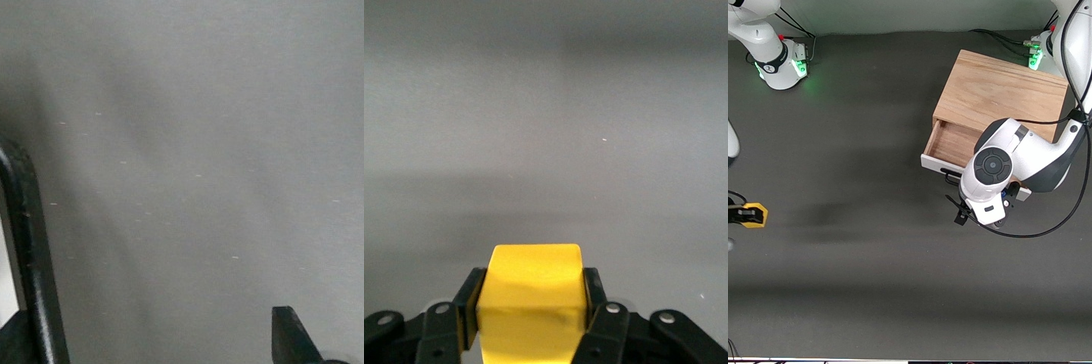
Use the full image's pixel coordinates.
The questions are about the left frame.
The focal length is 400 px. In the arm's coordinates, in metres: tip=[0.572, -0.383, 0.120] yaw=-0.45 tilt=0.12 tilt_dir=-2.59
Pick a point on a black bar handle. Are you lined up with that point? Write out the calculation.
Black bar handle: at (32, 263)
Where the gripper would land: (180, 235)
Offset right in the image ~ -0.037 m
Offset up in the image ~ 0.043 m (measured in the arm's xy plane; from this camera angle, the point appears below the landing spot)
Image right, in the arm's axes = (cos(yaw), sin(yaw)) = (cos(-0.45), sin(-0.45)) = (0.900, -0.435)
Image up, in the arm's axes = (-sin(yaw), cos(yaw)) = (0.435, 0.900)
Move = offset right * image right + offset up * image up = -0.037 * (0.900, -0.435) + 0.043 * (0.435, 0.900) = (-0.015, 0.055) m
Goal = tip + move = (0.572, -0.383) + (-0.015, 0.055) = (0.557, -0.328) m
Distance to move = sqrt((-0.015)**2 + 0.055**2) = 0.057 m
Lined up (within 0.02 m)? 0.057 >= 0.02, so no
